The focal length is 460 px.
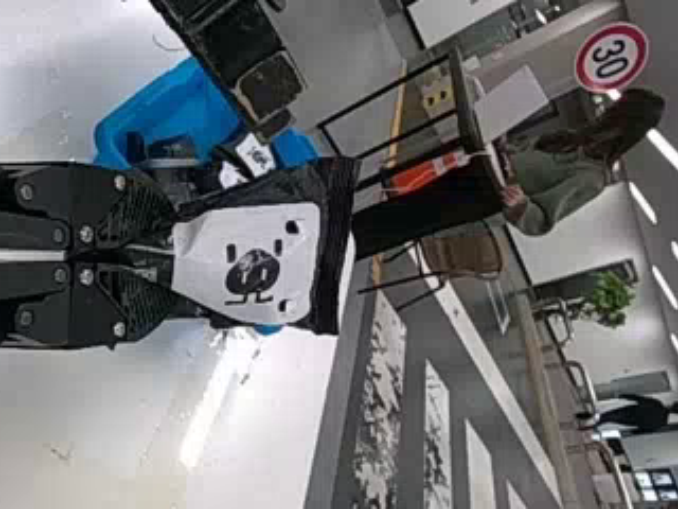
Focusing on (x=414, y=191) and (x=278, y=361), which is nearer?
(x=278, y=361)

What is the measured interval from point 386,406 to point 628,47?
2.825 meters

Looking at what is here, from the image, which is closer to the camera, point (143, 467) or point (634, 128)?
point (143, 467)

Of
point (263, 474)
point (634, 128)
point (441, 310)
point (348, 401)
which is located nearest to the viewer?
point (263, 474)

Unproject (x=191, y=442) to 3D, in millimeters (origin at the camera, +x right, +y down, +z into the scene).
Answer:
(-129, 164, 395)

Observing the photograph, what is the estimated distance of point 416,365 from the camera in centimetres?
306.0

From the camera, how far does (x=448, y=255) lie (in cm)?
266.5

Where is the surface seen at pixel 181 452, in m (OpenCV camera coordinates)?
(-0.134, 0.168, 0.383)

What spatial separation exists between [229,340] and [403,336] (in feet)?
8.700

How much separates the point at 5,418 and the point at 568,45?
23.313ft

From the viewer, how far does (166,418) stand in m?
0.382

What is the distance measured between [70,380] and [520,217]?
5.716ft

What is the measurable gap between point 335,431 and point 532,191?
4.231ft

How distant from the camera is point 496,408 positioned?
455.0 centimetres

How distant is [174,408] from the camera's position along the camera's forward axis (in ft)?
1.287

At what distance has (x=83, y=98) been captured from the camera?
40.8cm

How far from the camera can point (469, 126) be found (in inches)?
65.70

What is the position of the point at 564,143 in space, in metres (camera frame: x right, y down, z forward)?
(0.914, -0.453, 1.895)

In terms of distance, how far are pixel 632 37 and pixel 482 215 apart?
2147mm

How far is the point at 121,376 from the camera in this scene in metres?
0.358

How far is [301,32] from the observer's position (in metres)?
3.229

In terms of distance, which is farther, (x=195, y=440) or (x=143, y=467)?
(x=195, y=440)

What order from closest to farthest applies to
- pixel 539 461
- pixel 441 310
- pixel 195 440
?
1. pixel 195 440
2. pixel 441 310
3. pixel 539 461
